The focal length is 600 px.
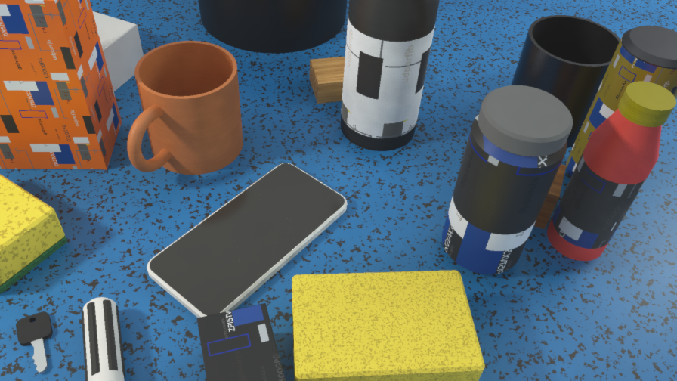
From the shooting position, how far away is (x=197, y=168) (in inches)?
19.51

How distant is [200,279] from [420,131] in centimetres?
24.9

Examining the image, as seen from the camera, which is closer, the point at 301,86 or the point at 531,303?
the point at 531,303

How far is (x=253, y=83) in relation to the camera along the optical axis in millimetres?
593

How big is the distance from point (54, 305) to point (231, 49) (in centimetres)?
32.9

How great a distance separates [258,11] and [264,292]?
305 millimetres

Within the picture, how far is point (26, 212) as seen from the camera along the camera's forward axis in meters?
0.41

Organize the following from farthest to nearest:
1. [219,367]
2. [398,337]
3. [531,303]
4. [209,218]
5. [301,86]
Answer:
[301,86] → [209,218] → [531,303] → [398,337] → [219,367]

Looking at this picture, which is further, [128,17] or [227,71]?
[128,17]

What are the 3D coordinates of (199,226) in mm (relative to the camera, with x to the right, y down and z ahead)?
(-105, 27, 451)

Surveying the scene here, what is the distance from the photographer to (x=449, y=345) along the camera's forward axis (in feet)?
1.19

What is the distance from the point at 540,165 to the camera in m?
0.36

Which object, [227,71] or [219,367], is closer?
[219,367]

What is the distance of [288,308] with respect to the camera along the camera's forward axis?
0.41 metres

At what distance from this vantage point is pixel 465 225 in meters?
0.41

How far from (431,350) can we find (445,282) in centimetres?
5.2

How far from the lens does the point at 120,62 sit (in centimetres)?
56.5

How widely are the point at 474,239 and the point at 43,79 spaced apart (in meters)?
0.33

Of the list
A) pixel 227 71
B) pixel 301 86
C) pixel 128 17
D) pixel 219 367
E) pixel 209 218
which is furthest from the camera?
pixel 128 17

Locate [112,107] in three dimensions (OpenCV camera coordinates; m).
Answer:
(-0.193, -0.071, 0.512)

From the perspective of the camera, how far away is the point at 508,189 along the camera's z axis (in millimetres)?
375

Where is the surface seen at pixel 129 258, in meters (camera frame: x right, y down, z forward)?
(-0.152, 0.050, 0.437)

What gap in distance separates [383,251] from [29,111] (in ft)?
0.94
